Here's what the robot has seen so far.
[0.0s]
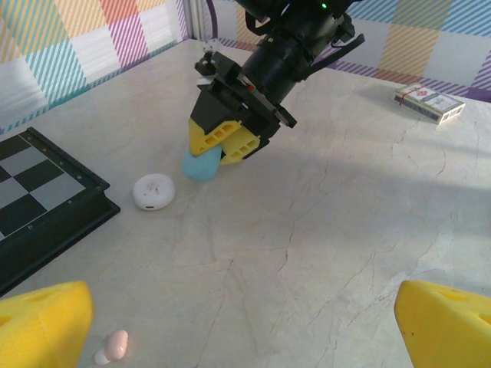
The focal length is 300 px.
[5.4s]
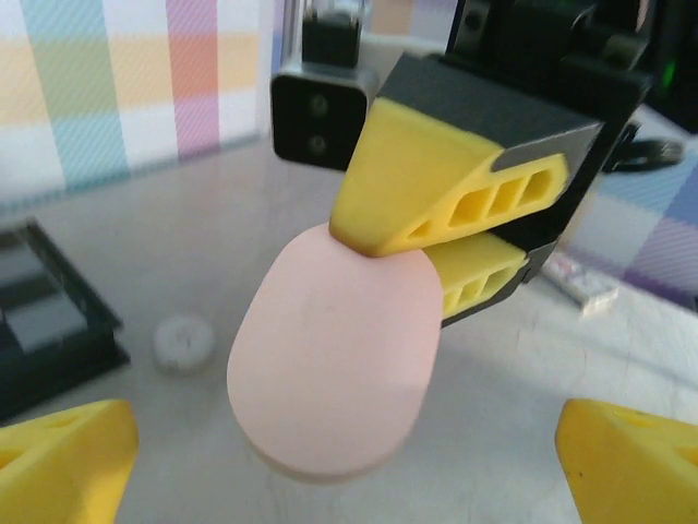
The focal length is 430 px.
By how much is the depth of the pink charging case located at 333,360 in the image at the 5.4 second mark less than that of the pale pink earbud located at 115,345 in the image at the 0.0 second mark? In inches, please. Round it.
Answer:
6 inches
